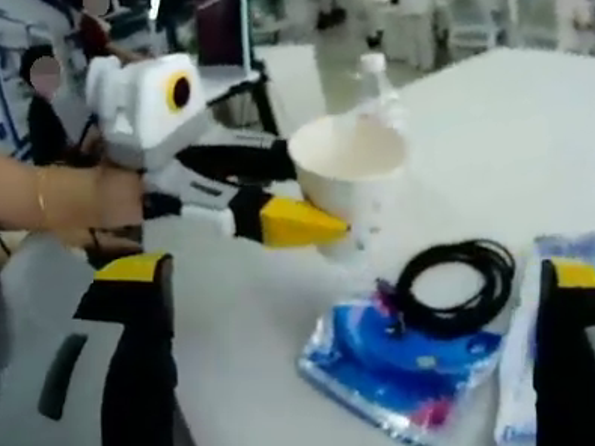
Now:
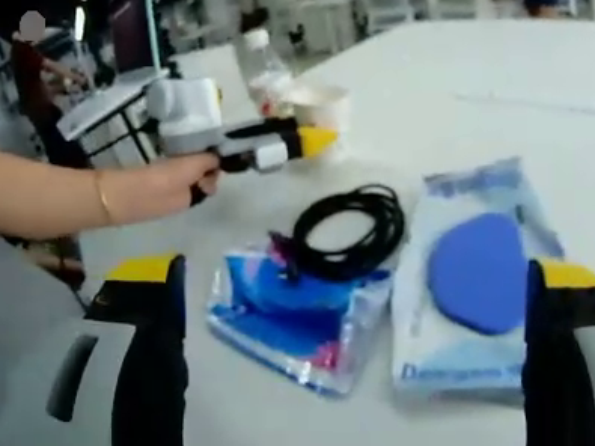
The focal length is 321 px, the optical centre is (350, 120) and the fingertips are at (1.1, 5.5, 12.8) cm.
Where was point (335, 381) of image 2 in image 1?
[432, 438]
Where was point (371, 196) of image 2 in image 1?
[482, 251]
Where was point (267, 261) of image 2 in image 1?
[370, 309]
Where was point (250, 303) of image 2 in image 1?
[351, 353]
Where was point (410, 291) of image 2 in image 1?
[516, 357]
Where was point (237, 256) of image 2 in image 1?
[344, 305]
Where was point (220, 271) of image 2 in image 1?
[324, 318]
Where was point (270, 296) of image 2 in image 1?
[375, 349]
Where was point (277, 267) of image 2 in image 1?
[383, 319]
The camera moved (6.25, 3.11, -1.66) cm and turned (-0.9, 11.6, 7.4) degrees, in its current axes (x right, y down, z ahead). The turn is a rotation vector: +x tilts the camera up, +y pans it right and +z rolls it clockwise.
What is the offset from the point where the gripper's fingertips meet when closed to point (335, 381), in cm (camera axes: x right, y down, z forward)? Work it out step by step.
In image 1: (432, 438)
Lens distortion: too large to triangulate
Depth ≈ 15.3 cm
Right of the camera ≈ -1.0 cm
Down from the camera ≈ 16.6 cm
Offset = (right, down, depth) − fingertips = (-1.0, 16.6, 15.3) − (1.1, 5.5, 12.8) = (-2.1, 11.1, 2.5) cm
If I closed now, would that point be between the fingertips? no
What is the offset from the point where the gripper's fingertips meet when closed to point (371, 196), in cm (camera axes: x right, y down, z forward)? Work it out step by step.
In image 1: (482, 251)
Lens distortion: too large to triangulate
Depth ≈ 31.7 cm
Right of the camera ≈ 2.1 cm
Down from the camera ≈ 7.7 cm
Offset = (right, down, depth) − fingertips = (2.1, 7.7, 31.7) − (1.1, 5.5, 12.8) = (1.0, 2.2, 18.9) cm
If I closed now, would that point be between the fingertips? no
